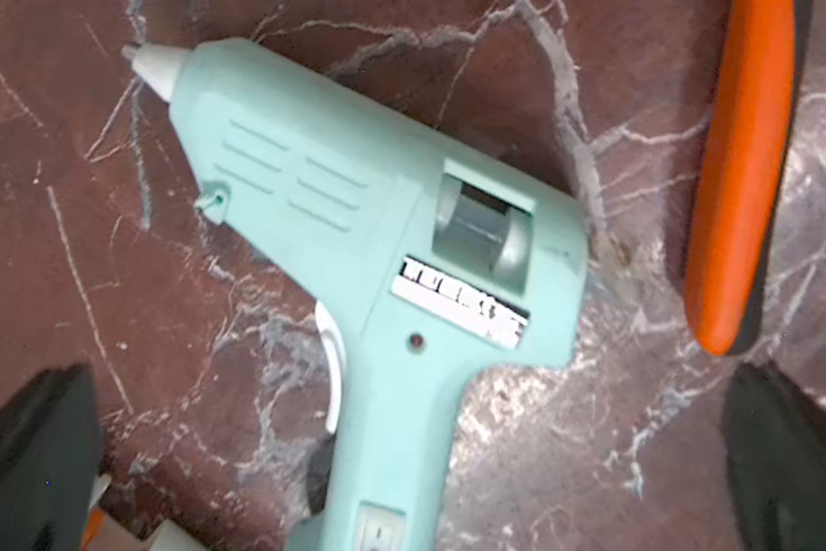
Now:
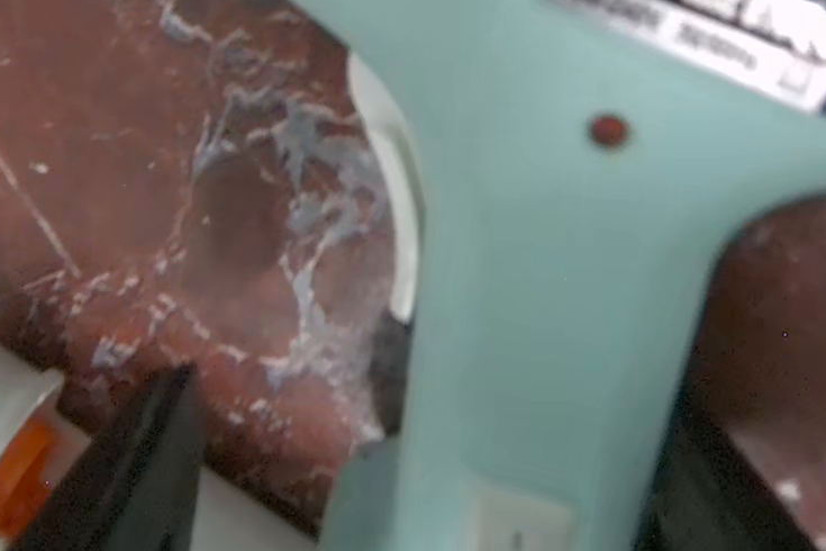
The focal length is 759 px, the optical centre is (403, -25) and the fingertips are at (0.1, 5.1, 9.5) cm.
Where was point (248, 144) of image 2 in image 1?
[245, 335]
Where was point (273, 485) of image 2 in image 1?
[232, 550]
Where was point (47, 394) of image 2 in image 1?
[100, 493]
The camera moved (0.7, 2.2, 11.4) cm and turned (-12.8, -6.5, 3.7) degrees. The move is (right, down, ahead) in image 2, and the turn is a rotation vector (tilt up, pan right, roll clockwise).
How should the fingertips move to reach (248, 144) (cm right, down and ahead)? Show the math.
Match in image 1: (245, 335)
Lens distortion: small
Corrected for the turn = (245, 335) rotated by (12.8, 6.5, -3.7) degrees = (358, 146)
Shift in x = 358 - 248 = 110 px
Pixels from centre = 358 - 403 = -45 px
Depth = (focal length × move right - pixels from centre × move ahead) / shift = (759 × 0.7 - (-45) × 11.4) / 110 = (531.3 - (-513)) / 110 = 1044.3 / 110 = 9.5 cm
Right of the camera = (x - centre x) × depth / focal length = (248 - 403) × 9.5 / 759 = -1.9 cm
Down from the camera = (y - centre y) × depth / focal length = (144 - (-25)) × 9.5 / 759 = 2.1 cm
From the fingertips = (right, down, depth) - fingertips = (-1.9, 2.1, 9.5) - (0.1, 5.1, 9.5) = (-2.0, -3.0, 0.0) cm
If I closed now, would that point be between the fingertips? no
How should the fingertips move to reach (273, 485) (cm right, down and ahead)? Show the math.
Match in image 1: (232, 550)
Lens distortion: small, but non-square pixels can throw off triangulation
Estimated depth ≈ 12.0 cm
Right of the camera ≈ -2.1 cm
Down from the camera ≈ 7.5 cm
From the fingertips = (right, down, depth) - fingertips = (-2.1, 7.5, 12.0) - (0.1, 5.1, 9.5) = (-2.2, 2.4, 2.5) cm
If I closed now, would that point be between the fingertips? no
